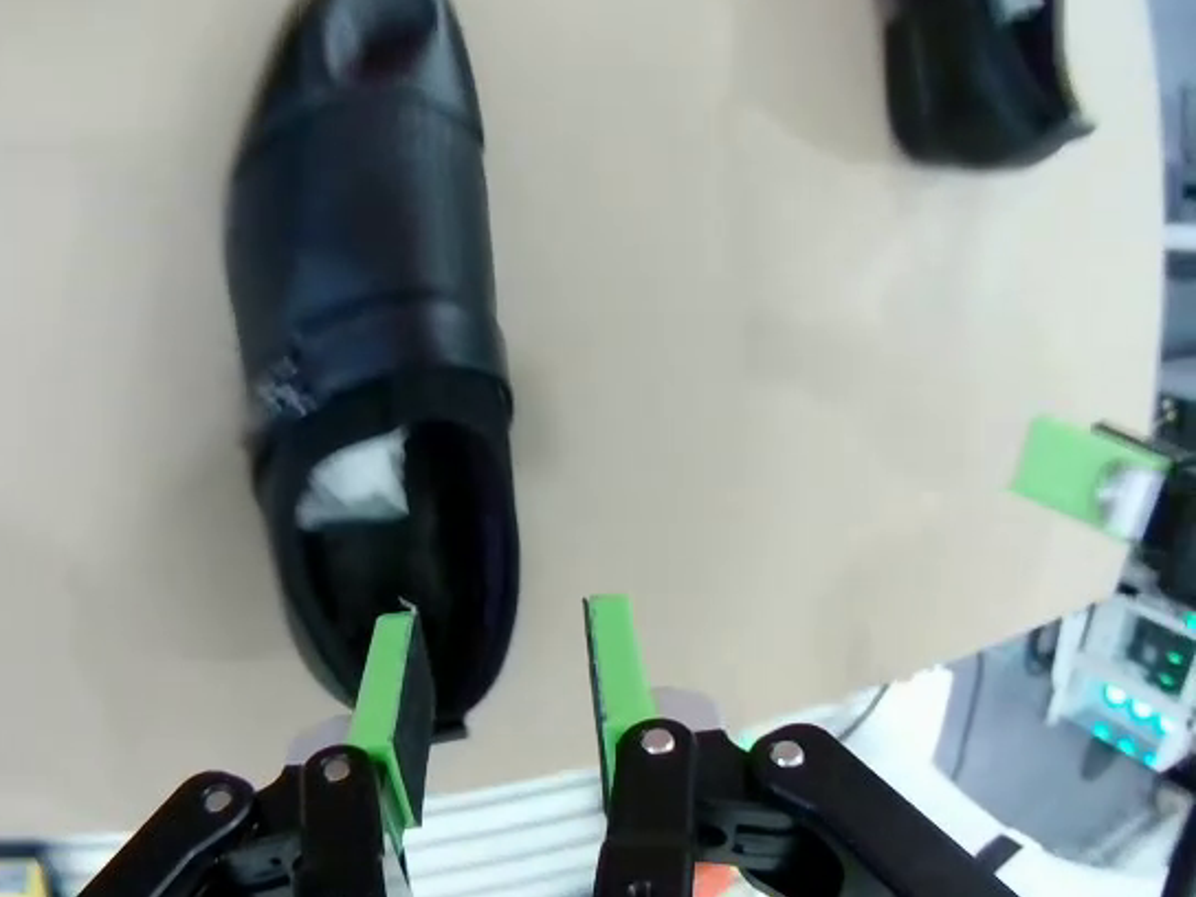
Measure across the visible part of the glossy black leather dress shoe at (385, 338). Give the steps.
Real span ≈ 8.1 cm
Edge pixels: (243, 354), (499, 326)
Span in pixels = √((499 - 243)² + (354 - 326)²) = 258 px
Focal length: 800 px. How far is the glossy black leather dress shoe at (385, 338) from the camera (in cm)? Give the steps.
Depth = focal length × real span / span in pixels = 800 × 8.1 / 258 = 25.1 cm
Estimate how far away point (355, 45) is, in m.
0.242
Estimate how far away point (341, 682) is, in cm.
24.7
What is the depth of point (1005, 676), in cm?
180.9
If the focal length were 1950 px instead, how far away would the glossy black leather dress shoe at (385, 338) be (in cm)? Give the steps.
Depth = focal length × real span / span in pixels = 1950 × 8.1 / 258 = 61.2 cm
